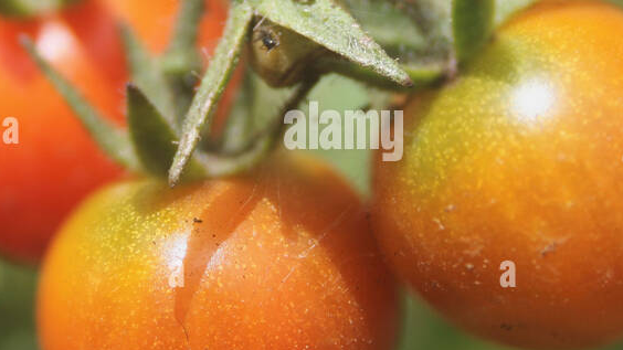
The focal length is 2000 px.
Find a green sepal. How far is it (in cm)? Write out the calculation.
Position in the image: (212, 86)
Edge pixels: (170, 184), (246, 7)
Apparent size = sqrt((246 - 170)^2 + (184 - 7)^2) = 193 px
Physical size: about 1.4 cm
Distance from the camera = focal length * physical size / apparent size = 2000 * 1.4 / 193 = 14.5 cm
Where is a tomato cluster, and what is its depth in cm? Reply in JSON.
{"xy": [292, 241], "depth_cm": 15.7}
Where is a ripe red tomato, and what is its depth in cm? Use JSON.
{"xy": [218, 320], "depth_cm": 15.5}
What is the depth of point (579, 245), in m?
0.152
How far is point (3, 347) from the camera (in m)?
0.257
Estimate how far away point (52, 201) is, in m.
0.174
